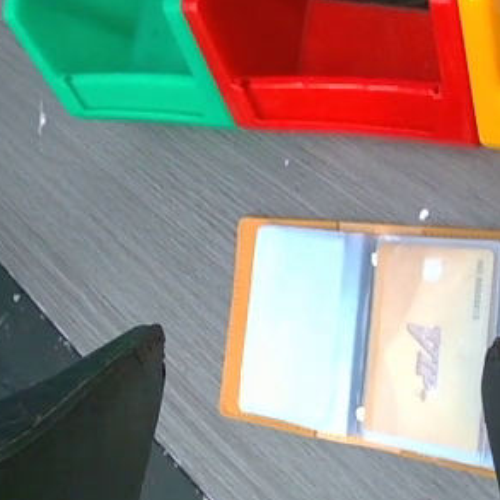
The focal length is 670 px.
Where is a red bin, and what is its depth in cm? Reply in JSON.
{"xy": [304, 62], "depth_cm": 33.1}
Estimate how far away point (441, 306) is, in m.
0.29
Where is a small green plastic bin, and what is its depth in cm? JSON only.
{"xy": [108, 36], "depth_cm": 36.8}
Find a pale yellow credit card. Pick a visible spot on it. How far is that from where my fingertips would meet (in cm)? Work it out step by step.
Where the fingertips would meet: pixel (319, 346), depth ≈ 14.9 cm
Pale yellow credit card: pixel (429, 335), depth ≈ 28.9 cm
Ahead = object depth − fingertip depth = 28.9 − 14.9 = 14.0 cm
Right of the fingertips ≈ 4.5 cm
Down from the fingertips ≈ 1.2 cm
Total distance = √(ahead² + right² + down²) = √(14.0² + 4.5² + 1.2²) = 14.8 cm
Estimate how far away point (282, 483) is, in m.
0.33
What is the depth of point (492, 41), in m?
0.22
